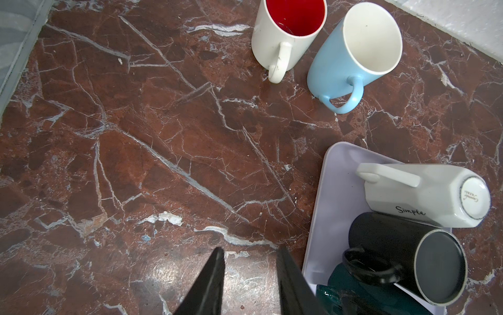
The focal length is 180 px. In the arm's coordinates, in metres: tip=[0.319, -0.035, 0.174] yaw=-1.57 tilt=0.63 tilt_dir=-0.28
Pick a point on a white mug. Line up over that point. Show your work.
White mug: pixel (441, 195)
Spot straight below the gripper: (225, 210)
Gap right in the picture ≈ 0.235 m
Gap up in the picture ≈ 0.024 m
Picture right, in the arm's axes = (cos(yaw), sin(yaw)) = (cos(-1.57), sin(-1.57)) = (0.001, -1.000)
Picture up, in the arm's axes = (-sin(yaw), cos(yaw)) = (1.000, 0.001)
Move = gap right × picture right + gap up × picture up = 0.235 × (0.001, -1.000) + 0.024 × (1.000, 0.001) = (0.024, -0.235) m
Target = tip + move = (0.319, -0.035) + (0.024, -0.235) = (0.343, -0.270) m
Distance to move = √(0.024² + (-0.235)²) = 0.236 m
Lined up already (within 0.02 m)? 0.236 ≥ 0.02, so no
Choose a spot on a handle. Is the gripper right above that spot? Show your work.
Handle: pixel (276, 69)
Spot straight below the gripper: (225, 210)
Gap right in the picture ≈ 0.059 m
Gap up in the picture ≈ 0.175 m
Picture right, in the arm's axes = (cos(yaw), sin(yaw)) = (cos(-1.57), sin(-1.57)) = (0.001, -1.000)
Picture up, in the arm's axes = (-sin(yaw), cos(yaw)) = (1.000, 0.001)
Move = gap right × picture right + gap up × picture up = 0.059 × (0.001, -1.000) + 0.175 × (1.000, 0.001) = (0.175, -0.059) m
Target = tip + move = (0.319, -0.035) + (0.175, -0.059) = (0.494, -0.094) m
Distance to move = √(0.175² + (-0.059)²) = 0.185 m
Lined up (within 0.02 m)? 0.185 ≥ 0.02, so no
